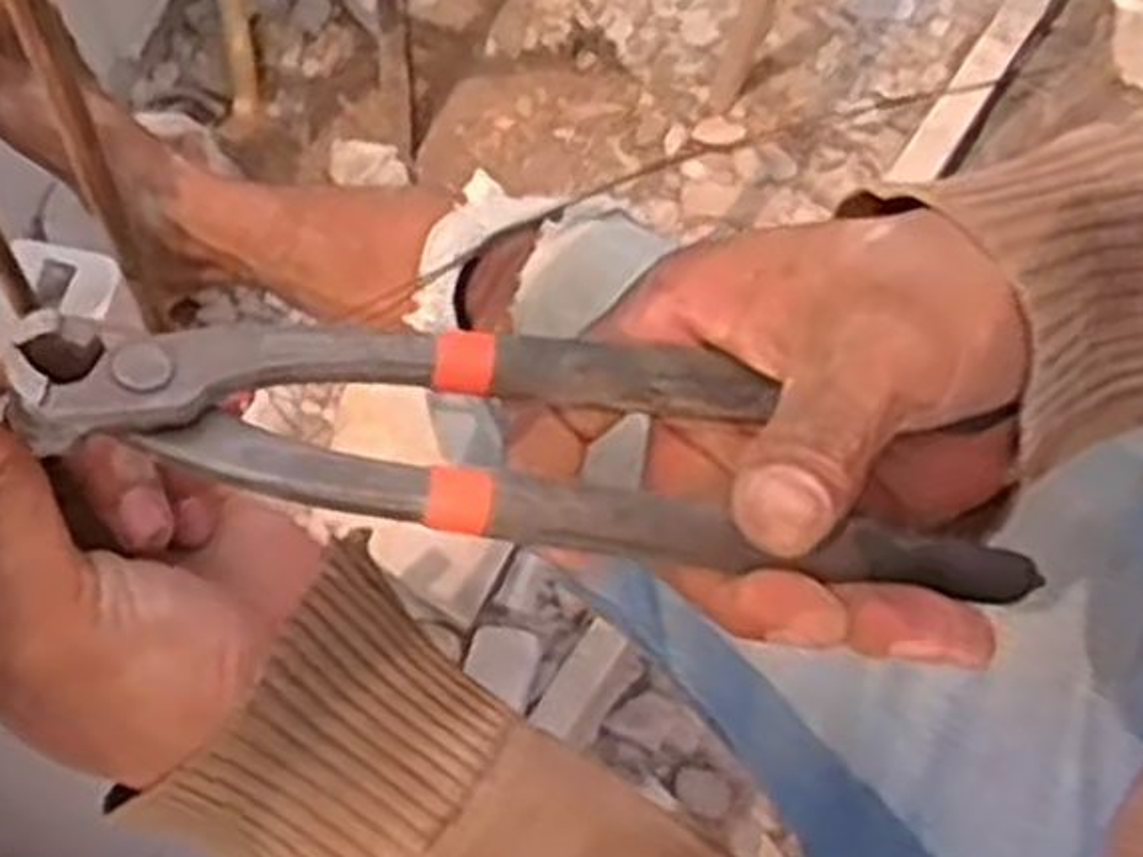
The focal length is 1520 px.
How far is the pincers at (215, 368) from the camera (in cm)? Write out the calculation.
Opposite edges: (11, 426), (1003, 550)
Physical span ≈ 21.5 cm
Span in pixels = √((1003 - 11)² + (550 - 426)²) = 1000 px
Distance from the camera = focal length · physical span / span in pixels = 1520 · 21.5 / 1000 = 32.7 cm
